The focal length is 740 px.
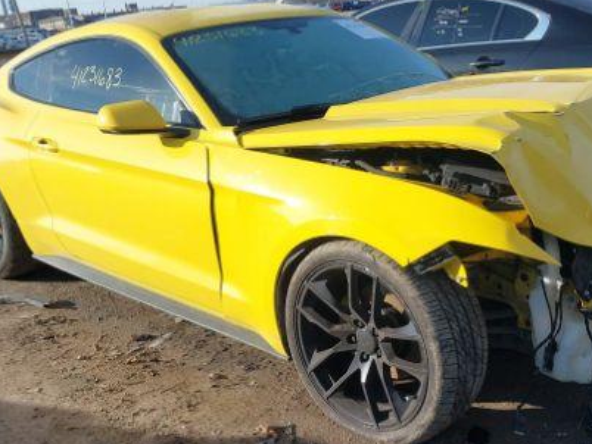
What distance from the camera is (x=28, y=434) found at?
319cm

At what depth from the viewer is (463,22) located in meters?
6.29

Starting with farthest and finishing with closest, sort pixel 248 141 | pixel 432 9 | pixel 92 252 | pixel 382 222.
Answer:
pixel 432 9 → pixel 92 252 → pixel 248 141 → pixel 382 222

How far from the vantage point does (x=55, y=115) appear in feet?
13.5

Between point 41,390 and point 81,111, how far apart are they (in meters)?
1.44

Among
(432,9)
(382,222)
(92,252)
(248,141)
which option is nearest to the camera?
(382,222)

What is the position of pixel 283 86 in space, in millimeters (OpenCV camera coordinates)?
(-57, -641, 3533)

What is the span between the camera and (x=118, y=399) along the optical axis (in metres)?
3.43

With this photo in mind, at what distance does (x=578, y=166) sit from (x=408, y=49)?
2030 millimetres

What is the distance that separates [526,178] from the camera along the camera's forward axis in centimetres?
232

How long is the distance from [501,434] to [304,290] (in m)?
0.96

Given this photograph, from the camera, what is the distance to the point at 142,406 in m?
3.34

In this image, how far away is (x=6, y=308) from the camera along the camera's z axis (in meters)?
4.63

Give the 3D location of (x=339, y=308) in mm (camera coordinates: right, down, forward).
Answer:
(169, 333, 2862)

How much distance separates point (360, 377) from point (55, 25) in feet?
274

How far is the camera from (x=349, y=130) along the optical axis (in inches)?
108

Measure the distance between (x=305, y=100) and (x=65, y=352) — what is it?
6.02 ft

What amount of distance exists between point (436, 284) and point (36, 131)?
2568 millimetres

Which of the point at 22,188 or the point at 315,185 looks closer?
the point at 315,185

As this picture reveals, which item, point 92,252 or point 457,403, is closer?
point 457,403

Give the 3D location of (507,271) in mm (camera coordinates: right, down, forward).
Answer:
(780, 182, 2701)

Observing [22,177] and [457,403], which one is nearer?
[457,403]

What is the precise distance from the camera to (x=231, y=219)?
309cm
